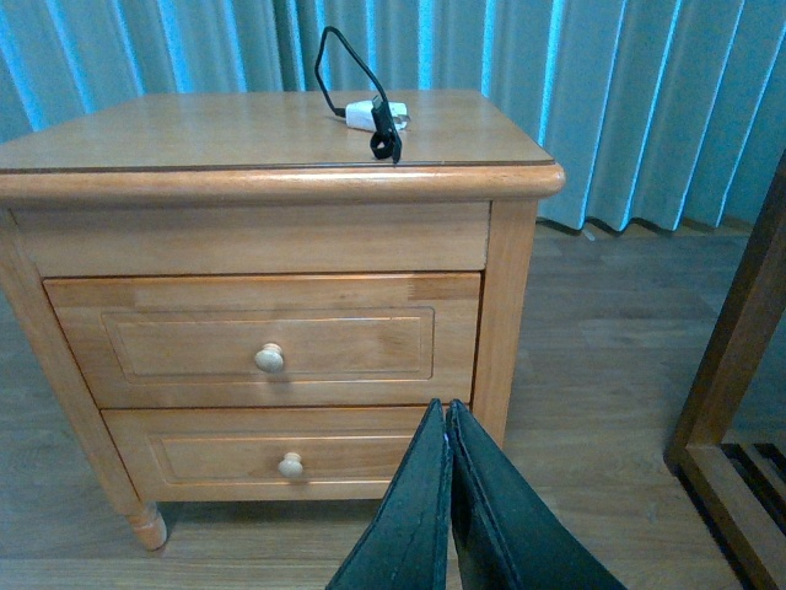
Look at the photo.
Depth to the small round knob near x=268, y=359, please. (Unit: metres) 0.426
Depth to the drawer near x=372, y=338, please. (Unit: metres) 0.440
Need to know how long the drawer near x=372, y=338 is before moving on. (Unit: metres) 0.366
